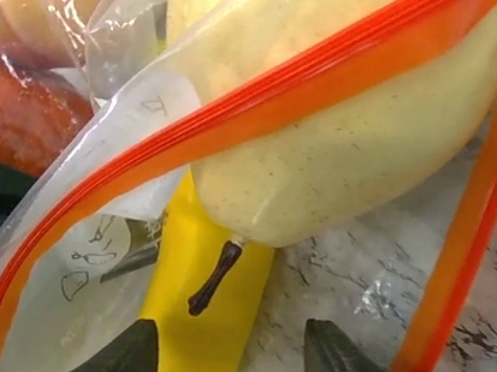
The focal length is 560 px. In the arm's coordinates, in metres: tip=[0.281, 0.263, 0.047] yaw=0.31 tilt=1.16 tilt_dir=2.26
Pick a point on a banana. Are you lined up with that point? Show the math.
Banana: pixel (201, 348)
Where the gripper would land, going straight down: (301, 329)
Gap right in the image: about -0.017 m
Gap up in the image: about -0.005 m
Image right, in the arm's axes = (cos(yaw), sin(yaw)) = (cos(0.31), sin(0.31)) = (0.952, 0.305)
Image up, in the arm's axes = (-sin(yaw), cos(yaw)) = (-0.305, 0.952)
Move = gap right * image right + gap up * image up = -0.017 * (0.952, 0.305) + (-0.005) * (-0.305, 0.952) = (-0.015, -0.010) m
New position = tip + move = (0.281, 0.263) + (-0.015, -0.010) = (0.266, 0.253) m
Length of the move = sqrt((-0.015)^2 + (-0.010)^2) = 0.018 m
Lined up (within 0.02 m)? 0.018 < 0.02, so yes
